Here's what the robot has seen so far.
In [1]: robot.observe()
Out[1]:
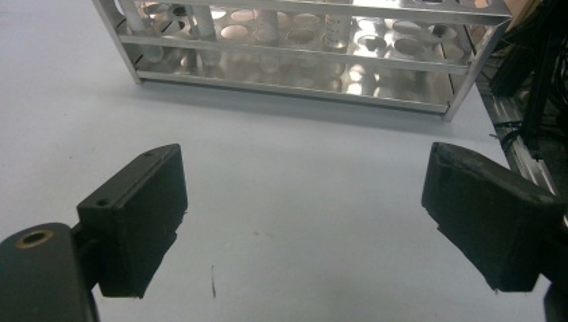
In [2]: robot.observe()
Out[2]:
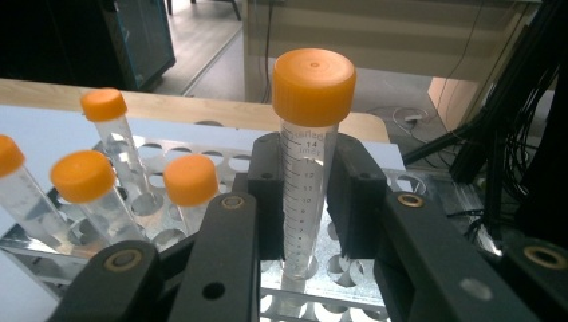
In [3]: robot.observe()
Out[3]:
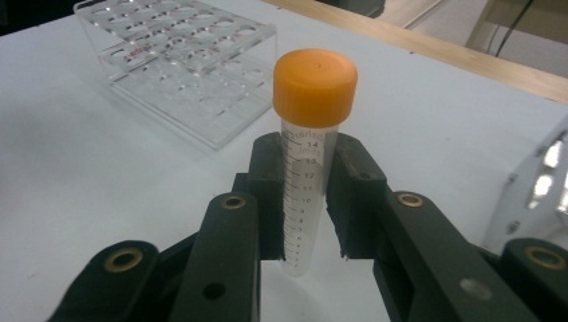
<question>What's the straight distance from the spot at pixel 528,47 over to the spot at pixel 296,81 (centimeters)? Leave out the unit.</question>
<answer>232.7</answer>
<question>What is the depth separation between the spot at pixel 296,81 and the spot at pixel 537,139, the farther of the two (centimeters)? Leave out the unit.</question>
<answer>18.3</answer>
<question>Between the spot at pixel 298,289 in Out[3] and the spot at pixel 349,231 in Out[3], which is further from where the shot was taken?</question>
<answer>spot at pixel 298,289 in Out[3]</answer>
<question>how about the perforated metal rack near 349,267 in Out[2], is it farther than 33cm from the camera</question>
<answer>No.</answer>
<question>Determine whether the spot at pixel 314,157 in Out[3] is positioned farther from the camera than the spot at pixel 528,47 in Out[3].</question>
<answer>No.</answer>
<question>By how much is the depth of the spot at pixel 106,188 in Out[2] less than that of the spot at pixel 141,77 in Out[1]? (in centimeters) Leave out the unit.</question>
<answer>11.1</answer>
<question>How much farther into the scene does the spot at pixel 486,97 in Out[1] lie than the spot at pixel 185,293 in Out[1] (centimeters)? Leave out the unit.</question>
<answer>112.4</answer>
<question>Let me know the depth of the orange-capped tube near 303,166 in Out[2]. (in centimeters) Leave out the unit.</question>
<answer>8.6</answer>
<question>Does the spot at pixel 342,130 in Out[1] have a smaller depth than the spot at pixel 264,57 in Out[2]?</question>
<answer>Yes.</answer>
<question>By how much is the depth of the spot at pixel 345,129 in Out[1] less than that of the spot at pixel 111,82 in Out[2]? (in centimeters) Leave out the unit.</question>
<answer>121.3</answer>
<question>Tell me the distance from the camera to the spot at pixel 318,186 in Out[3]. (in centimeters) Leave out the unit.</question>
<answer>9.2</answer>
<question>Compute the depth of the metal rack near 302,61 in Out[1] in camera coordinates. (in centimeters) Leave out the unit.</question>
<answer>19.7</answer>
